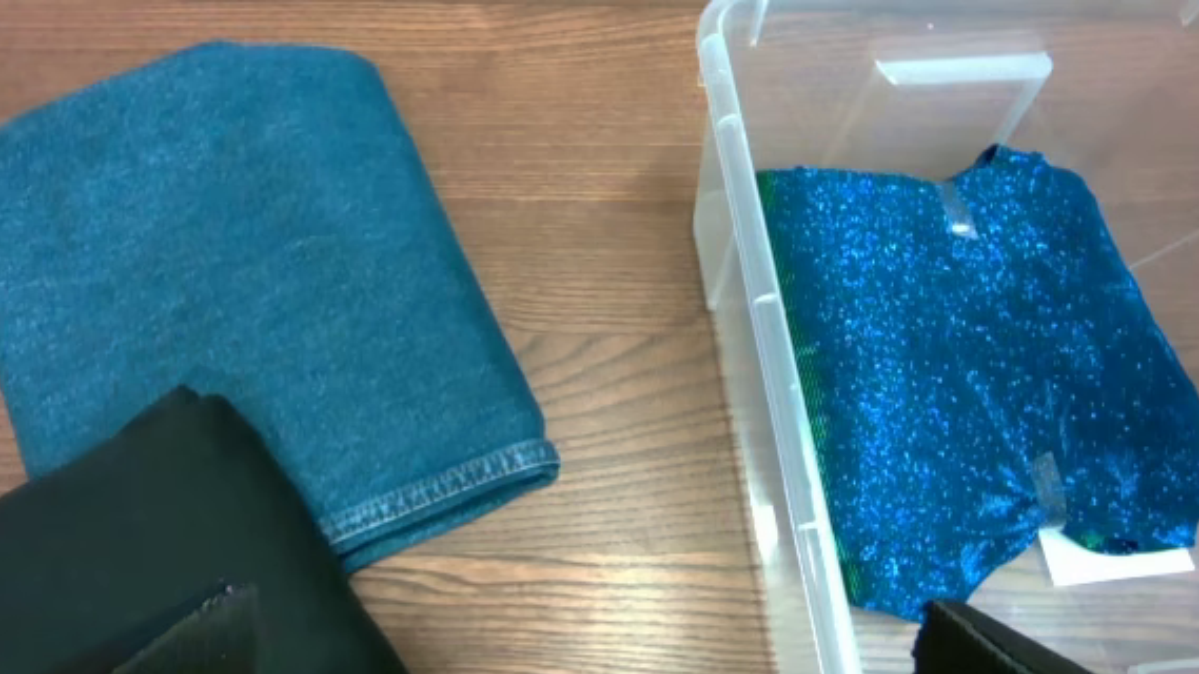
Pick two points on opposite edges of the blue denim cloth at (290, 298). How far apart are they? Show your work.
True size ≈ 22.4 cm
Endpoints: (12, 416), (451, 231)
Size in pixels = √((451 − 12)² + (416 − 231)²) = 476 px
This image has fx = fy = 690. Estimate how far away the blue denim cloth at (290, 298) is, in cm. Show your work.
Depth = focal length × true size ÷ size in pixels = 690 × 22.4 ÷ 476 = 32.5 cm
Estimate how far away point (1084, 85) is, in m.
0.35
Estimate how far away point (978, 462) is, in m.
0.32
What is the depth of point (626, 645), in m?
0.33
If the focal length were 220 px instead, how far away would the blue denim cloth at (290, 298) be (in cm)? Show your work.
Depth = focal length × true size ÷ size in pixels = 220 × 22.4 ÷ 476 = 10.4 cm
